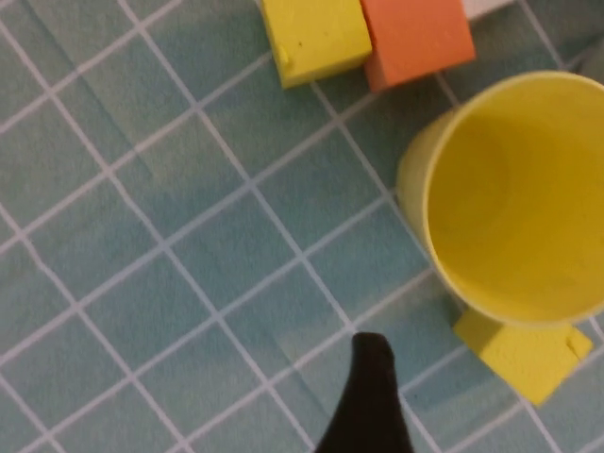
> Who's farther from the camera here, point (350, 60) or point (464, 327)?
My answer is point (464, 327).
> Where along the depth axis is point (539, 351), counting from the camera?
Around 23.5 centimeters.
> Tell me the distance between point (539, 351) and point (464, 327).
Roughly 3.4 centimeters.
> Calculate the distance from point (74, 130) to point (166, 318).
Roughly 9.1 centimeters in a straight line.
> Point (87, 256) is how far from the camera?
25.5 centimeters or so.
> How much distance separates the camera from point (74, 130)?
Roughly 24.9 centimeters.
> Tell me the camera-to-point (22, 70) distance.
It's about 24.5 centimeters away.
